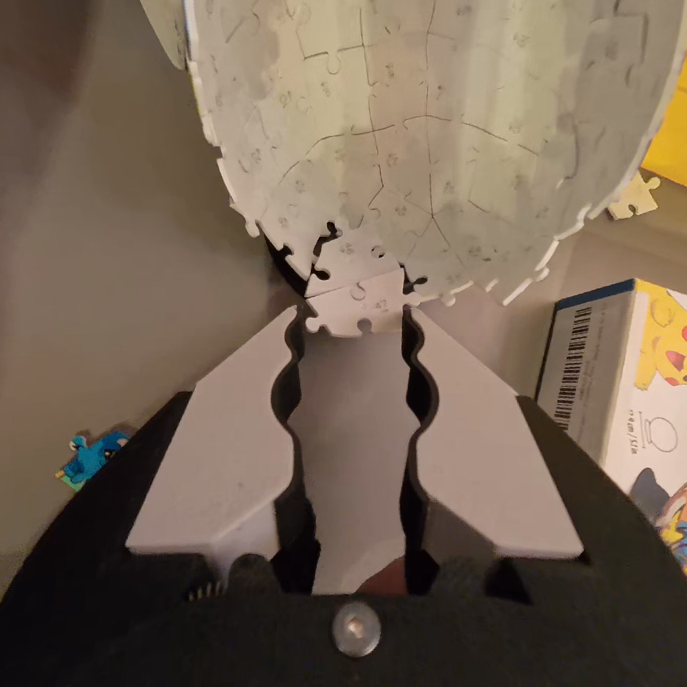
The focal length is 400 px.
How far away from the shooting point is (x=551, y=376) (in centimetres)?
18.5

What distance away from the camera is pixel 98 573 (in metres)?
0.059

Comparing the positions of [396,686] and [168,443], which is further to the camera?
[168,443]

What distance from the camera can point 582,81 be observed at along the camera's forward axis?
0.404 feet

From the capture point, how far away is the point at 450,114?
0.528 ft

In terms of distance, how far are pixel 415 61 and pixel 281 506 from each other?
164mm

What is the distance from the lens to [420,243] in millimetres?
176

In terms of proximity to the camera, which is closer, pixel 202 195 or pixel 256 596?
pixel 256 596

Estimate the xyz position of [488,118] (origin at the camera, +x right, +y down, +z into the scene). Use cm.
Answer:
(5.5, -8.5, 15.4)

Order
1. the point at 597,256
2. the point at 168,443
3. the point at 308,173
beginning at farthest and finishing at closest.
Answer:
the point at 597,256, the point at 308,173, the point at 168,443

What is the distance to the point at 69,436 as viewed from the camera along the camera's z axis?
159 millimetres

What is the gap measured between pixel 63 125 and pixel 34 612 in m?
0.183

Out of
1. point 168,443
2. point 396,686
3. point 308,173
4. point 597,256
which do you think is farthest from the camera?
point 597,256

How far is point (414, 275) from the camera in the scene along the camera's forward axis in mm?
170

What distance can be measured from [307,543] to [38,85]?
0.713 ft

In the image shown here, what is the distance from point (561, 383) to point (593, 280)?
0.211ft

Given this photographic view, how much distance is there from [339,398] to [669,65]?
0.470ft

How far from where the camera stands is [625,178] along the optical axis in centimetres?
10.0

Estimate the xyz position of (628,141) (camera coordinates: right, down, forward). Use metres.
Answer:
(0.072, -0.051, 0.101)

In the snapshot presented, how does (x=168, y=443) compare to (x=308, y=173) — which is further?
(x=308, y=173)

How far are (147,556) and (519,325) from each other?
0.182 meters

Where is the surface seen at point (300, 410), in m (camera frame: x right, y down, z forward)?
(-0.019, 0.029, 0.175)

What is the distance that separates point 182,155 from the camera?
6.92 inches
